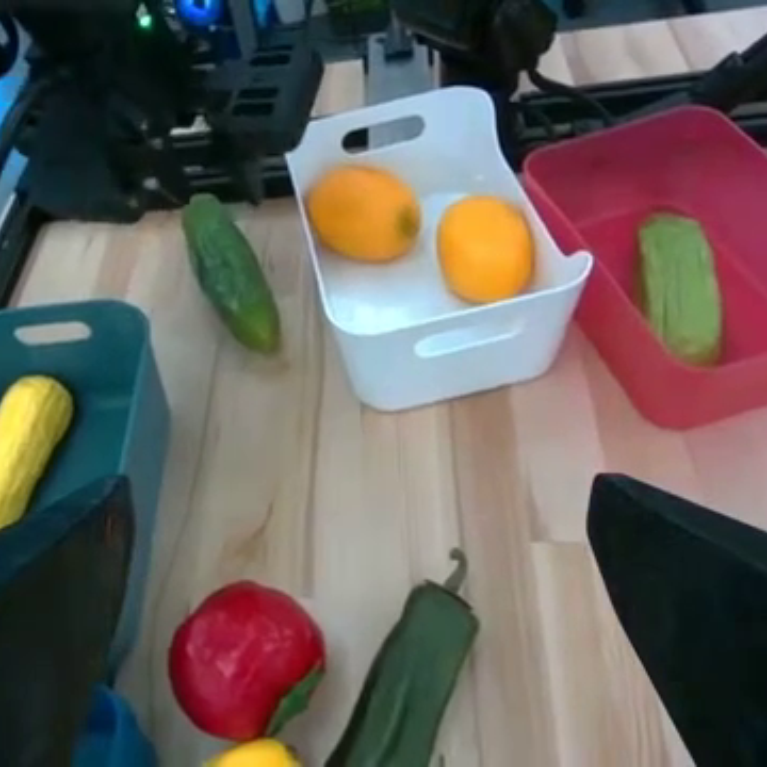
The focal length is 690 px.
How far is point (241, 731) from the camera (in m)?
0.279
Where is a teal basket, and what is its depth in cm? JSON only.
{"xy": [111, 395], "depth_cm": 44.2}
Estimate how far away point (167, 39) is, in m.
0.318
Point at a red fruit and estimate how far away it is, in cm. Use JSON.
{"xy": [243, 657], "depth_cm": 28.1}
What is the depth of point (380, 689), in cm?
29.6
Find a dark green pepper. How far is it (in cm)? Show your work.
Location: (410, 672)
Edges: (380, 652), (455, 688)
Apparent size = √((455 - 380)² + (688 - 652)²) = 83 px
Real size ≈ 3.4 cm
Distance = focal length · real size / apparent size = 690 · 3.4 / 83 = 28.3 cm
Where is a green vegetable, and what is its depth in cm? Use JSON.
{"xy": [680, 288], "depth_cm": 38.1}
